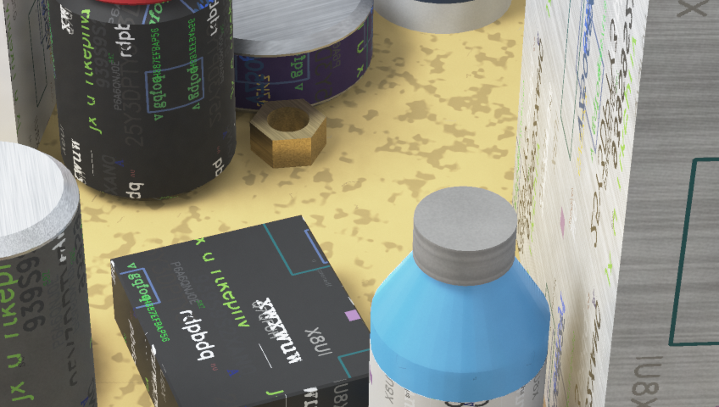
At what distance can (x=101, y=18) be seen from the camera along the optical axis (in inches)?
30.65

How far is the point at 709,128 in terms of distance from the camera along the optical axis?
0.566 meters

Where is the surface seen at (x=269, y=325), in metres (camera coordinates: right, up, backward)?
(-0.030, -0.040, -0.736)

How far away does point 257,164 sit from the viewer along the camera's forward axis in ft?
2.796

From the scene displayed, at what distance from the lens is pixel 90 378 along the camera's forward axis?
660mm

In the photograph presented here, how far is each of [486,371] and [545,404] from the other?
0.369ft

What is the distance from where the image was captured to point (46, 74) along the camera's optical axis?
861 mm

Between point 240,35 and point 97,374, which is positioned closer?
point 97,374

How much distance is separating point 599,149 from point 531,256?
0.523 ft

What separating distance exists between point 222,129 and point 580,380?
21.4cm

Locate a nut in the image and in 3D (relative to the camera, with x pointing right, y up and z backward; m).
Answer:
[287,133], at (-0.027, 0.027, -0.845)

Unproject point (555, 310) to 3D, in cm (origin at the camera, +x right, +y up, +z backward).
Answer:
(6.4, -3.5, -71.8)

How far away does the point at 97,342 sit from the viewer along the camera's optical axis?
771mm

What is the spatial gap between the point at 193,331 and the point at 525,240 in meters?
0.131

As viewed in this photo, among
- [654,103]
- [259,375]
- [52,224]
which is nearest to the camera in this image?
[654,103]

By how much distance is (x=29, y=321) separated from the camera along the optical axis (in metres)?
0.621

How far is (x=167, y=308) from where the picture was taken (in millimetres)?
742

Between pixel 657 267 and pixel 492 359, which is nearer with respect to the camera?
pixel 657 267
